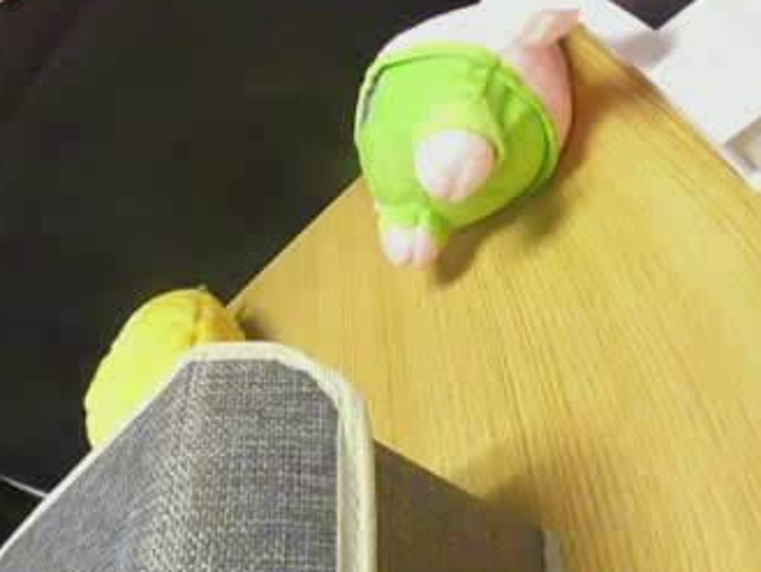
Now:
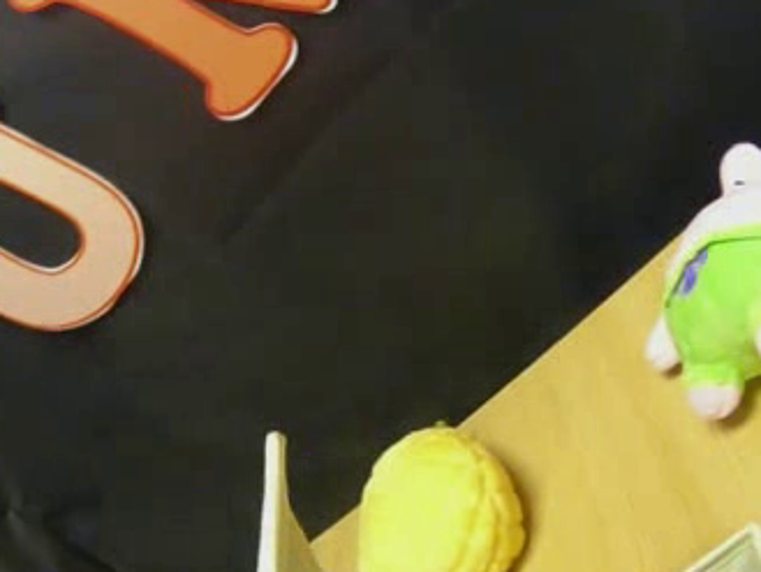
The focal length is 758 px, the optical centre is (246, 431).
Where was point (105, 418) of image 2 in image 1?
out of view
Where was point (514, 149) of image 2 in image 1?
[279, 9]
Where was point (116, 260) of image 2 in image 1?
out of view
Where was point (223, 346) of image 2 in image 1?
[14, 223]
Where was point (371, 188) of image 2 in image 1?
[133, 57]
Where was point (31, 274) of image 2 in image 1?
out of view
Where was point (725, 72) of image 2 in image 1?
out of view
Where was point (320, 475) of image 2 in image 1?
hidden
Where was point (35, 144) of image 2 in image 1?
out of view
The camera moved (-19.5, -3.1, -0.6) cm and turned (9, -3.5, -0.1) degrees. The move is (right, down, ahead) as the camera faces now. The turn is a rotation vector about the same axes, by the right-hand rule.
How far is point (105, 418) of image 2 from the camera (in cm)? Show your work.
Same point in image 1: out of view, so can't triangulate
Depth ≈ 101.8 cm
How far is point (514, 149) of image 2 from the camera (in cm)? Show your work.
Same point in image 1: (279, 9)
Lens distortion: too large to triangulate
Depth ≈ 67.0 cm
